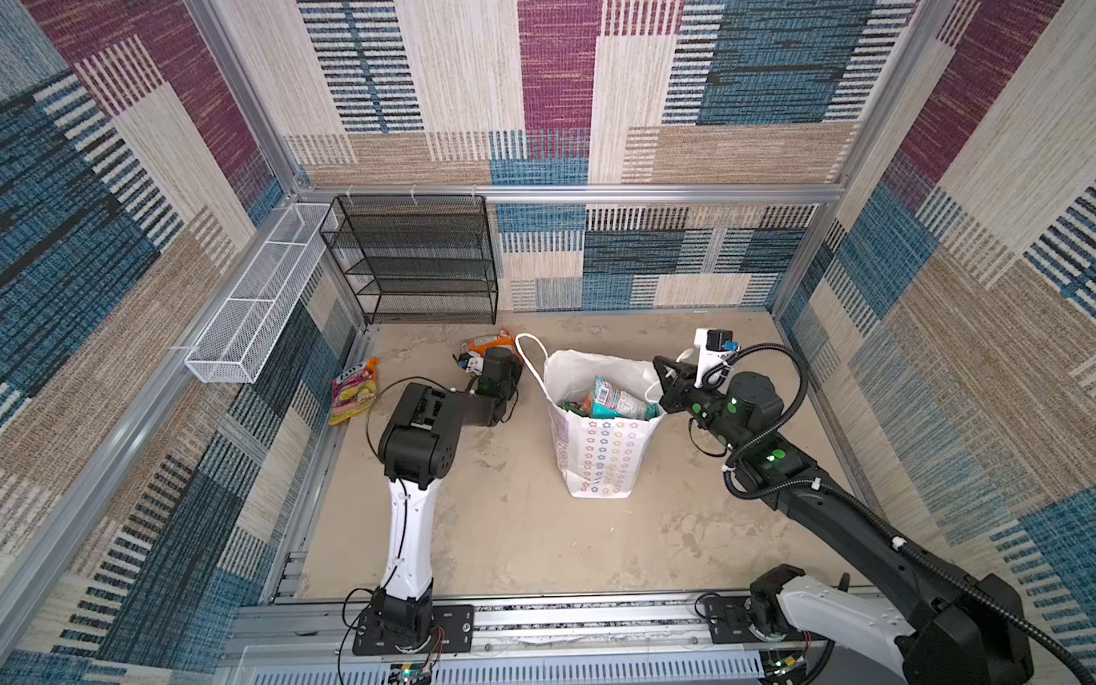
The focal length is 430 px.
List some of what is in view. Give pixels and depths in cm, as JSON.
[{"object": "black wire shelf rack", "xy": [407, 259], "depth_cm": 113.2}]
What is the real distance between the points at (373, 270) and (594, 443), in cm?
74.4
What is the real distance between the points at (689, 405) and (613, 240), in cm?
57.6
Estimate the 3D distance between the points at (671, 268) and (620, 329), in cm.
21.6
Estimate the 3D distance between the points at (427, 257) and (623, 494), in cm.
75.8
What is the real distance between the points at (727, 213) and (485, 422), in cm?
77.1
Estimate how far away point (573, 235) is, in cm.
109.5
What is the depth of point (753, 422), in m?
0.58
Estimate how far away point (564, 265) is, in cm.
116.4
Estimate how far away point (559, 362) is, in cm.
83.6
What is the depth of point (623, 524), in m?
0.86
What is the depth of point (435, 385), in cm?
64.2
